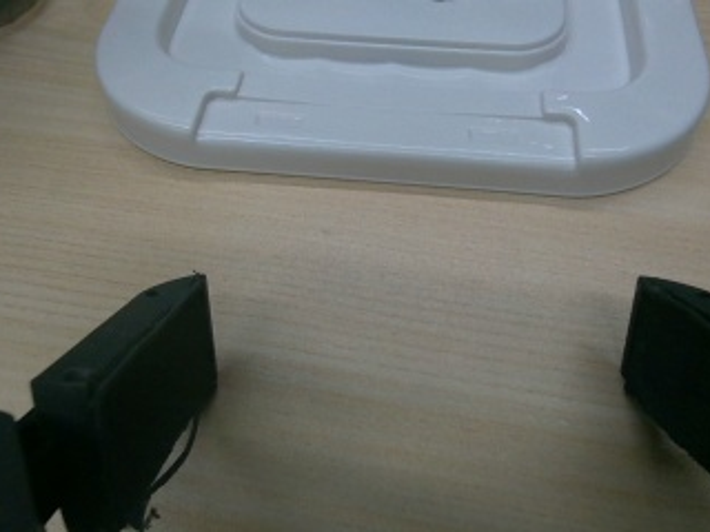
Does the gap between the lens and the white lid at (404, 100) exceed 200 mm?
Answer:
no
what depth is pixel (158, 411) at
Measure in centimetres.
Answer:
Around 6.7 cm.
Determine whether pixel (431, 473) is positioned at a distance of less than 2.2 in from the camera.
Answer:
no
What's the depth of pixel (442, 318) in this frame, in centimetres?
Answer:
That's 10.9 cm.
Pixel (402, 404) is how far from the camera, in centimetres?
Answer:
That's 10.0 cm.
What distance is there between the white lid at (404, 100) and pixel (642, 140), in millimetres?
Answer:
~61 mm
